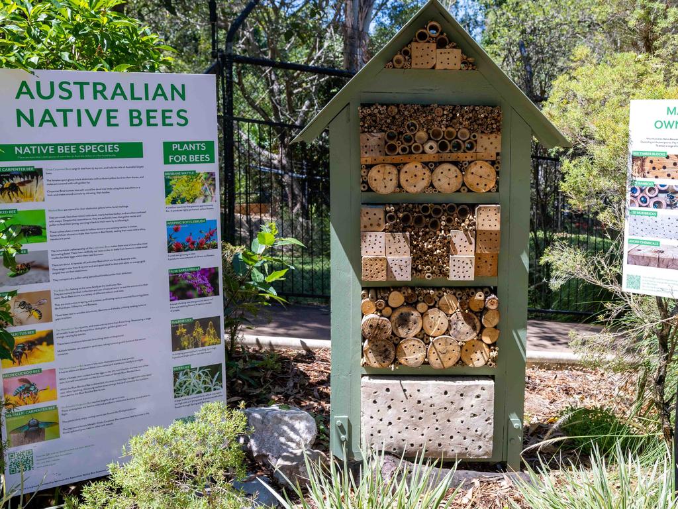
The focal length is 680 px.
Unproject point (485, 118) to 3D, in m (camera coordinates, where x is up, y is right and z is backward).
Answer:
(0.76, 0.82, -3.79)

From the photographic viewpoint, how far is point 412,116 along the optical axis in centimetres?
380

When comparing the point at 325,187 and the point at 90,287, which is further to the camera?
the point at 325,187

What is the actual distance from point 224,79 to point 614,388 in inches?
200

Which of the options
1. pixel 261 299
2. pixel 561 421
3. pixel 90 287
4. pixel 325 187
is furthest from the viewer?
pixel 325 187

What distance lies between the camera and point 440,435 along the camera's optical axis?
4.02 meters

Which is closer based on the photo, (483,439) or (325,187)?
(483,439)

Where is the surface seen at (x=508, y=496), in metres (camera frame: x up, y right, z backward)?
(-1.39, 0.98, -3.89)

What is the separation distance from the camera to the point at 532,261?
9555 millimetres

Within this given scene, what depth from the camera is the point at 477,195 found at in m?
3.88

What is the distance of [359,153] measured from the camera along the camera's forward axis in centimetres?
388

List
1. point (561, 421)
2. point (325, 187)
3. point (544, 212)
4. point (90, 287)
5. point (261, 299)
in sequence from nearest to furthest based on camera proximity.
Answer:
point (90, 287) → point (561, 421) → point (261, 299) → point (544, 212) → point (325, 187)

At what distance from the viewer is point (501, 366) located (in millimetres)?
4051

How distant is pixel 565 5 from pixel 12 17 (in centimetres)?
1049

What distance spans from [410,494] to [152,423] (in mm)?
1762

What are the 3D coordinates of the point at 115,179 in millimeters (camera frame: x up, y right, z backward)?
(423, -1258, -3809)

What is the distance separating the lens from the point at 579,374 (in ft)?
20.0

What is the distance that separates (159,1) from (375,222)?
10.3 metres

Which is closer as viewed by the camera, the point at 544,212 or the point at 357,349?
the point at 357,349

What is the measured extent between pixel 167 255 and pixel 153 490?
4.89ft

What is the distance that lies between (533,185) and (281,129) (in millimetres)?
4145

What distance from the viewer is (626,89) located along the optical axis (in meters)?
4.63

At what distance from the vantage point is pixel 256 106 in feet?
43.3
